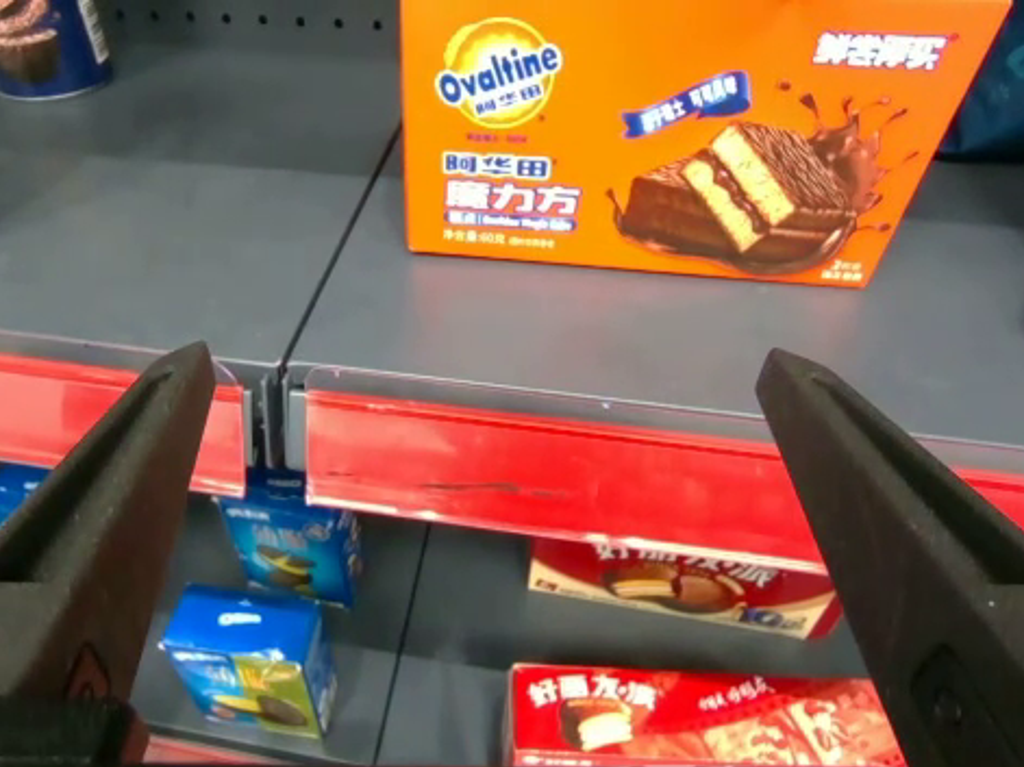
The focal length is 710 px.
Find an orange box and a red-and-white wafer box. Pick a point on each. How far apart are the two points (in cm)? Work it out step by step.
Orange box: at (692, 137), depth ~ 24.9 cm
Red-and-white wafer box: at (596, 718), depth ~ 47.0 cm
Offset in the image plane ~ 30.8 cm
Depth offset = 47.0 - 24.9 = 22.1 cm
Total distance = sqrt(offset in the image plane**2 + depth offset**2) = sqrt(30.8**2 + 22.1**2) = 37.9 cm
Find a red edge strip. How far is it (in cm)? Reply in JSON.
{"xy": [538, 476], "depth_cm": 24.0}
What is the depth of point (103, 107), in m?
0.391
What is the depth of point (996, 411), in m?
0.231
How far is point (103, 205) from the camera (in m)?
0.321
